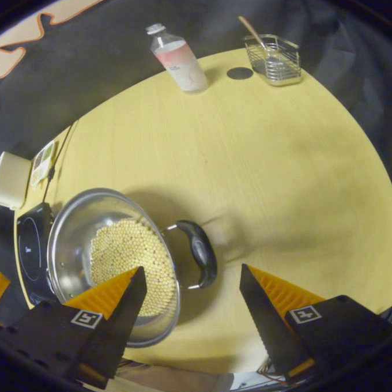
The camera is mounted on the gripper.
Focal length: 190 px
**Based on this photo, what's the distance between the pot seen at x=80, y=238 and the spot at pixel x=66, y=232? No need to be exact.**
Approximately 33 mm.

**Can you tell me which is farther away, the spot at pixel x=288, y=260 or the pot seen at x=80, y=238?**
the pot seen at x=80, y=238

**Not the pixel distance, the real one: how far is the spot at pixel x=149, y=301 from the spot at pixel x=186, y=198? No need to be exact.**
approx 193 mm

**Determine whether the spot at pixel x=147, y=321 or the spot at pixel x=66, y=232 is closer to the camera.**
I'd say the spot at pixel x=147, y=321.

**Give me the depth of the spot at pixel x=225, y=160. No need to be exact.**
Looks like 261 mm.

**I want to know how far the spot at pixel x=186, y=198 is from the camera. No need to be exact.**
The depth is 267 mm.

